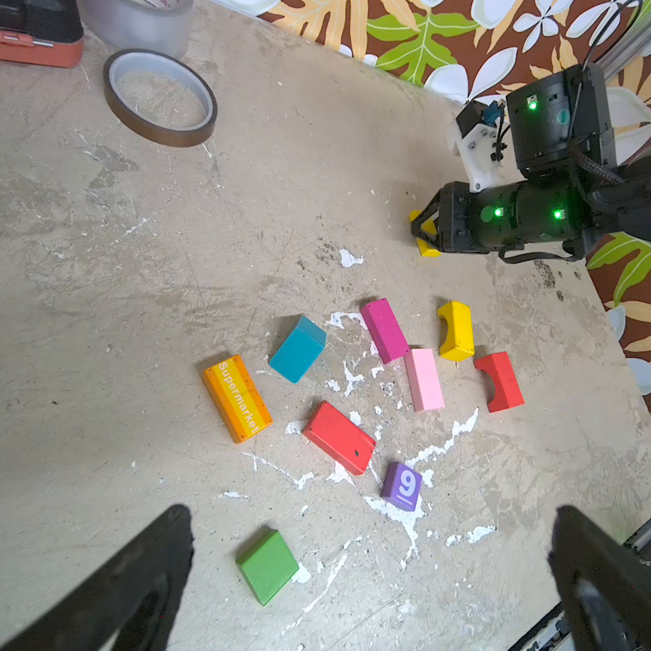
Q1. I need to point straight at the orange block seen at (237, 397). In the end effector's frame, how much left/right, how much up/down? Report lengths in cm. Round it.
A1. left: 10cm / down: 8cm

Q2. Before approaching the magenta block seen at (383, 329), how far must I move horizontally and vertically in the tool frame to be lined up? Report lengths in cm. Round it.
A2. right: 2cm / down: 9cm

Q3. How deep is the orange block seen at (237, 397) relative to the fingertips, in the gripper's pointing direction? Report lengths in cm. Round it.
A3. 16cm

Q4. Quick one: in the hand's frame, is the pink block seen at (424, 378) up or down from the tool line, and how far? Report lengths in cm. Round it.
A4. down: 13cm

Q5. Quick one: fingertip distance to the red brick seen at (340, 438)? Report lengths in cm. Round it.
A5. 22cm

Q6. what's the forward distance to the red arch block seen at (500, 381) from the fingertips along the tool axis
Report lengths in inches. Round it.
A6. 11in

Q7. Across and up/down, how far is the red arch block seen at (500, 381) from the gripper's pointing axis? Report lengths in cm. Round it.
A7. right: 15cm / down: 16cm

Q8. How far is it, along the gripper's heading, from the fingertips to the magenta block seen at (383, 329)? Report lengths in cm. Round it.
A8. 27cm

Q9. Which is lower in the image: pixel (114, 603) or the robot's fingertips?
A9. pixel (114, 603)

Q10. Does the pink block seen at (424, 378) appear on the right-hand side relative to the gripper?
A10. yes

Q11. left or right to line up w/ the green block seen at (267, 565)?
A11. left

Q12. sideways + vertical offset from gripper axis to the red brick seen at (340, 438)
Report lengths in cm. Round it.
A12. left: 2cm / down: 13cm

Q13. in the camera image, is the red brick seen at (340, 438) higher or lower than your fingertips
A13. higher

